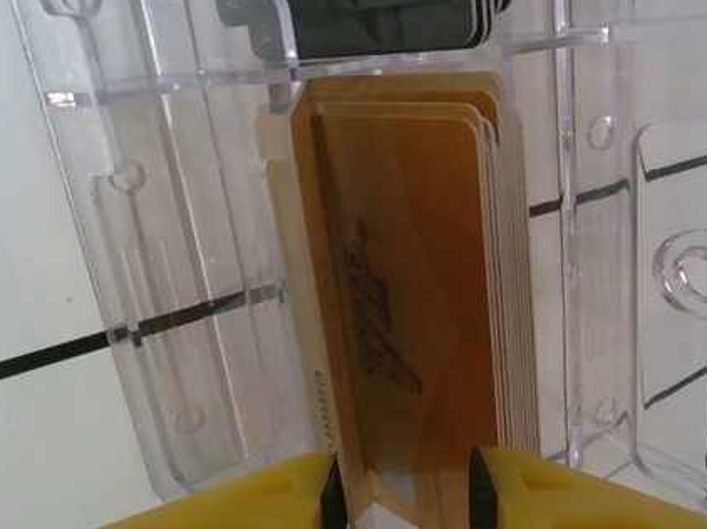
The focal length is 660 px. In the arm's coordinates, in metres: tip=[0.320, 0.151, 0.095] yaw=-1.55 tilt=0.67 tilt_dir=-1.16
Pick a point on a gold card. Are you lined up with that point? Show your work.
Gold card: pixel (396, 320)
Spot straight below the gripper: (203, 331)
Gap right in the picture ≈ 0.013 m
Gap up in the picture ≈ 0.016 m
Picture right, in the arm's axes = (cos(yaw), sin(yaw)) = (cos(-1.55), sin(-1.55)) = (0.021, -1.000)
Picture up, in the arm's axes = (-sin(yaw), cos(yaw)) = (1.000, 0.021)
Move = gap right * picture right + gap up * picture up = 0.013 * (0.021, -1.000) + 0.016 * (1.000, 0.021) = (0.016, -0.013) m
Target = tip + move = (0.320, 0.151) + (0.016, -0.013) = (0.336, 0.138) m
Distance to move = sqrt(0.016^2 + (-0.013)^2) = 0.021 m
Lined up (within 0.02 m)? 0.021 >= 0.02, so no
